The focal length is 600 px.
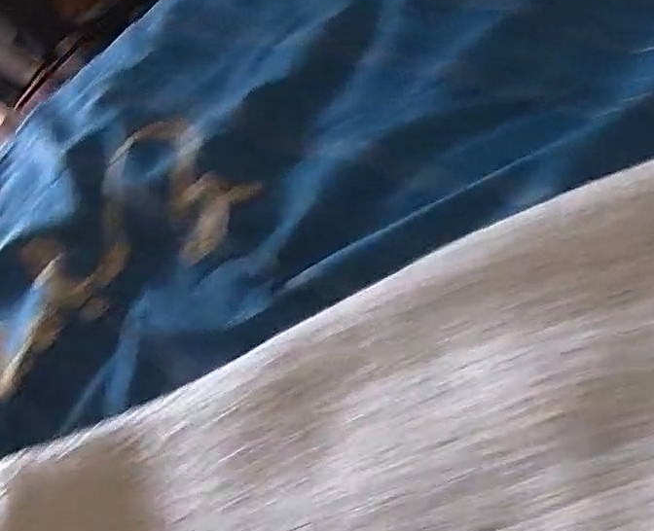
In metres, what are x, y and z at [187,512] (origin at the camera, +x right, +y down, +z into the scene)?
(-0.044, 0.076, 0.171)

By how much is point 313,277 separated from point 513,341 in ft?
0.259

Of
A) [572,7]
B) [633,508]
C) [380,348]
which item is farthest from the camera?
[572,7]

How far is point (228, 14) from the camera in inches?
13.40

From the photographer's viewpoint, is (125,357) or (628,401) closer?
(628,401)

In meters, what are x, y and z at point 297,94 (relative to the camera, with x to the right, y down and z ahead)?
(-0.013, -0.082, 0.275)

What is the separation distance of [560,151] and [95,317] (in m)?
0.198

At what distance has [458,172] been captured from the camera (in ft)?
0.718

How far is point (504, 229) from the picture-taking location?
18.7 centimetres

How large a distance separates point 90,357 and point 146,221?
0.067 metres

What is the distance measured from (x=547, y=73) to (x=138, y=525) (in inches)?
9.28

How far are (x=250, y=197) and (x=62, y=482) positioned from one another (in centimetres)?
13.5

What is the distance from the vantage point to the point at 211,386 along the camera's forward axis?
195 millimetres

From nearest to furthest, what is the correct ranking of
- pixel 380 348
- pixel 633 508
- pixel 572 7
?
pixel 633 508 < pixel 380 348 < pixel 572 7

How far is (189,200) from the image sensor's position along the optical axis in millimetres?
260

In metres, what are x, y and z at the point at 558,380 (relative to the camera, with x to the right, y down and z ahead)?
(0.063, 0.029, 0.152)

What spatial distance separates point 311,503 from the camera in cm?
15.9

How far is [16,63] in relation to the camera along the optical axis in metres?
1.040

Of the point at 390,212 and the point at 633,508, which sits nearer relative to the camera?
the point at 633,508

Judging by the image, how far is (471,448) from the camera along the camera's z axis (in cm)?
15.0

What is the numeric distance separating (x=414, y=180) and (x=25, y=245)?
194 mm

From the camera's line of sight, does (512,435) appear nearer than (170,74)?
Yes

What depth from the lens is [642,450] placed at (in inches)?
5.19
